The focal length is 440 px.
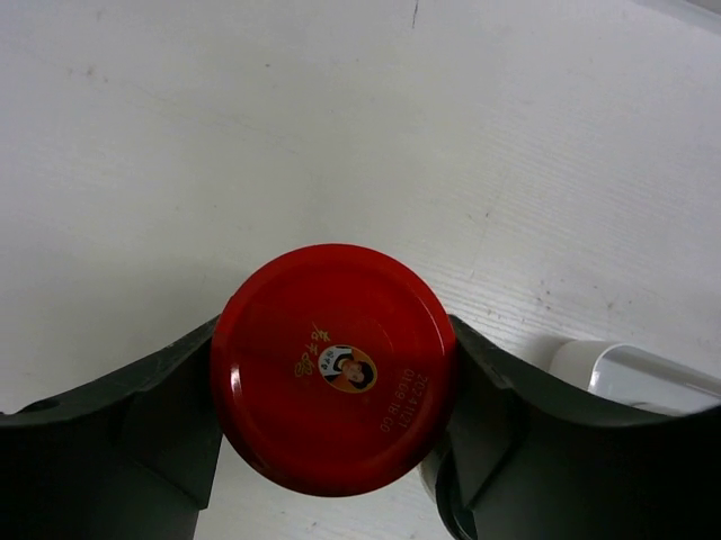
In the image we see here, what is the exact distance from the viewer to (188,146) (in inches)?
9.98

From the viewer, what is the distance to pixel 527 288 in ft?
0.852

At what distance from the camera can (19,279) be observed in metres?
0.239

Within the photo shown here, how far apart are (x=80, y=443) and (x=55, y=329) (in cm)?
21.6

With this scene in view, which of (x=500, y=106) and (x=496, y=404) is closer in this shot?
(x=496, y=404)

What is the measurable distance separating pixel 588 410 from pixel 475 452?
1.40 inches

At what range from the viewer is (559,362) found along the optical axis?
0.244 m

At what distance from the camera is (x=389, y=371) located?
0.372 feet

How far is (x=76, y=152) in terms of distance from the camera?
0.248 meters

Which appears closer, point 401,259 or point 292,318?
point 292,318

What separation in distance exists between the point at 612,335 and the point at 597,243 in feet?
0.185

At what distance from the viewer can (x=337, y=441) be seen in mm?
111

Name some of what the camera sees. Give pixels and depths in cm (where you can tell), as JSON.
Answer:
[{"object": "red-lidded jar", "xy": [335, 369], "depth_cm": 11.3}, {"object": "clear bottle", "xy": [637, 377]}]

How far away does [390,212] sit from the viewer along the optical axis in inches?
10.15

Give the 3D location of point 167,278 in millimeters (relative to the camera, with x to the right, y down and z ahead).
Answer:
(-103, 1, 244)

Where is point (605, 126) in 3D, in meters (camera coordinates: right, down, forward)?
(0.160, -0.095, 0.275)

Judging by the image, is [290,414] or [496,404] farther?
[290,414]

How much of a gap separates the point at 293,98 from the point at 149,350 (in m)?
0.167
